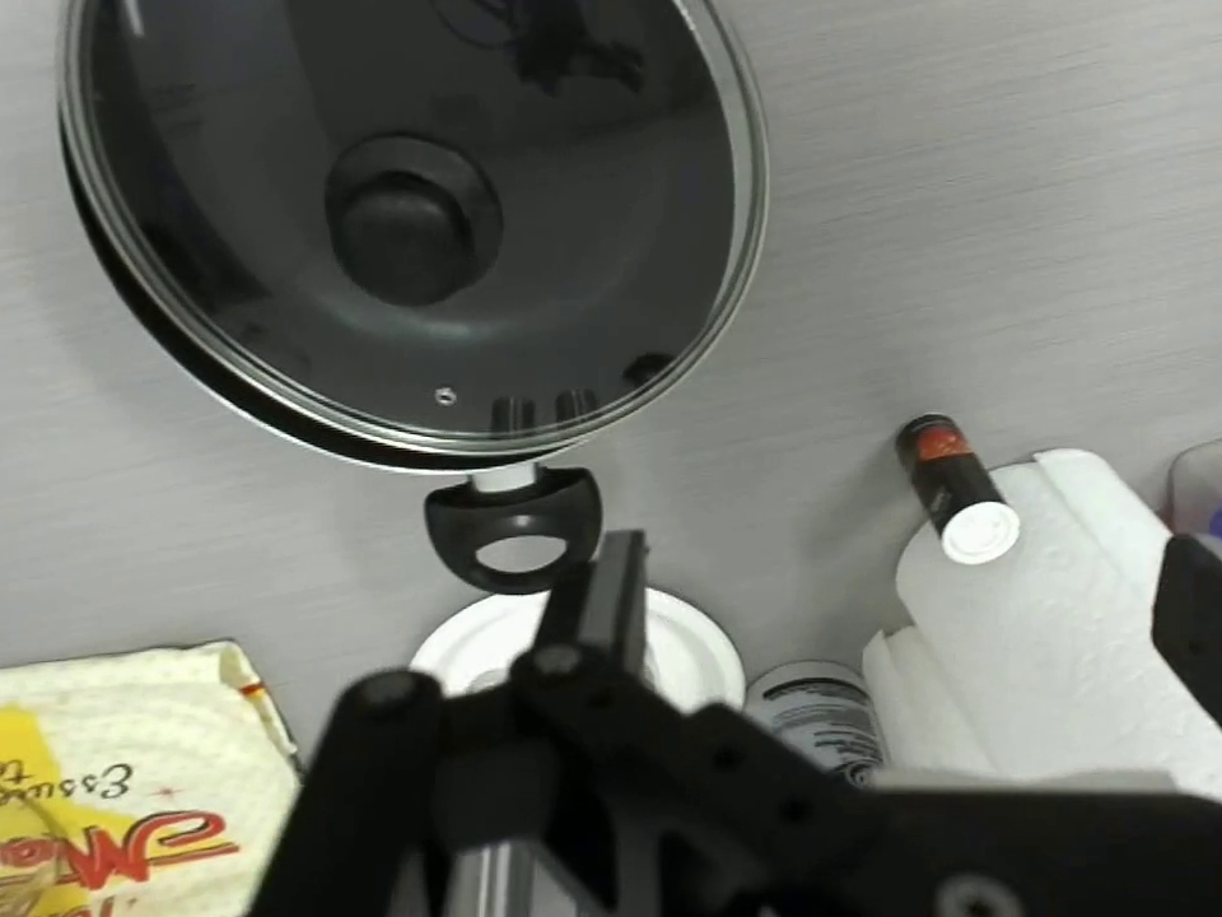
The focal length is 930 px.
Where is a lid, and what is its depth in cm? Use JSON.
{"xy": [592, 279], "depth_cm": 44.8}
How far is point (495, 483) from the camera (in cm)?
41.2
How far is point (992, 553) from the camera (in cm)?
49.0
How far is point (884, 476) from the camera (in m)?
0.573
